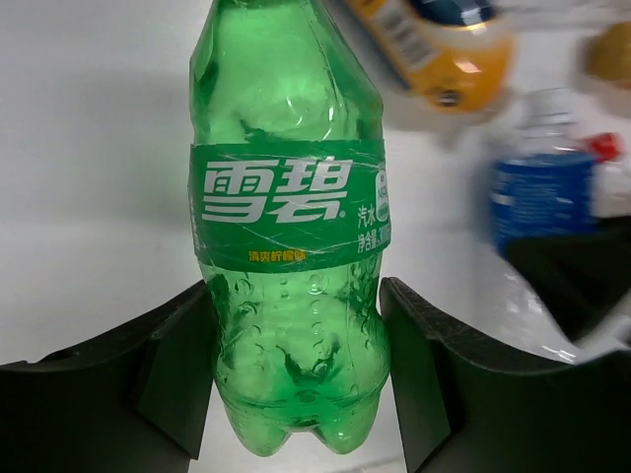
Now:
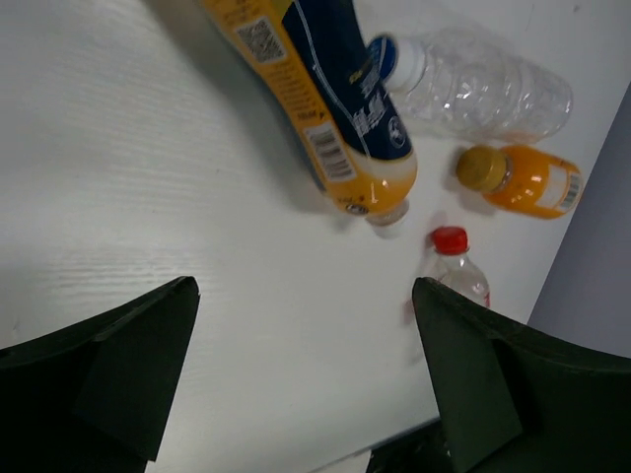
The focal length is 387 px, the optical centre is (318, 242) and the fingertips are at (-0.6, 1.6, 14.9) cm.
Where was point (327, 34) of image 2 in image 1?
out of view
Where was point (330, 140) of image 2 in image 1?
[398, 19]
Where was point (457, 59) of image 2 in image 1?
out of view
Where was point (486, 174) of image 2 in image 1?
[623, 55]
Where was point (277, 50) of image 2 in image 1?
out of view
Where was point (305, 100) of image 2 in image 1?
out of view
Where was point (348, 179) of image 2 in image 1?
[428, 62]
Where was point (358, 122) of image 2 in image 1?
out of view
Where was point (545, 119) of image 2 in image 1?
out of view
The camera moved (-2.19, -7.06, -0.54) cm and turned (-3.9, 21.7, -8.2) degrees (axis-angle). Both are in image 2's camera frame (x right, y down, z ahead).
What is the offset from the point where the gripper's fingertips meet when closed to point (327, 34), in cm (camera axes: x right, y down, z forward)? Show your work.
In image 1: out of view, so can't triangulate
Estimated depth ≈ 16.0 cm
Right of the camera = (x - centre x) × depth / focal length = (327 - 318) × 16.0 / 387 = 0.4 cm
Down from the camera = (y - centre y) × depth / focal length = (34 - 242) × 16.0 / 387 = -8.6 cm
Offset = (right, down, depth) - fingertips = (0.4, -8.6, 16.0) - (-0.6, 1.6, 14.9) = (1.0, -10.2, 1.1) cm
Between the fingers? no
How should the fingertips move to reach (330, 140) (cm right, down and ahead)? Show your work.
In image 1: (398, 19)
Lens distortion: small
With the camera's turn undone = (398, 19) rotated by (3.9, -21.7, 8.2) degrees = (284, -9)
Disparity in y = -9 - 140 = -149 px
Pixels from centre = -9 - 242 = -251 px
Depth = (focal length × move down - pixels from centre × move ahead) / disparity = (387 × (-7.06) - (-251) × (-0.54)) / (-149) = (-2732.22 - 135.54) / (-149) = -2867.76 / (-149) = 19.2 cm
Right of the camera = (x - centre x) × depth / focal length = (330 - 318) × 19.2 / 387 = 0.6 cm
Down from the camera = (y - centre y) × depth / focal length = (140 - 242) × 19.2 / 387 = -5.1 cm
Offset = (right, down, depth) - fingertips = (0.6, -5.1, 19.2) - (-0.6, 1.6, 14.9) = (1.2, -6.7, 4.3) cm
Between the fingers? no
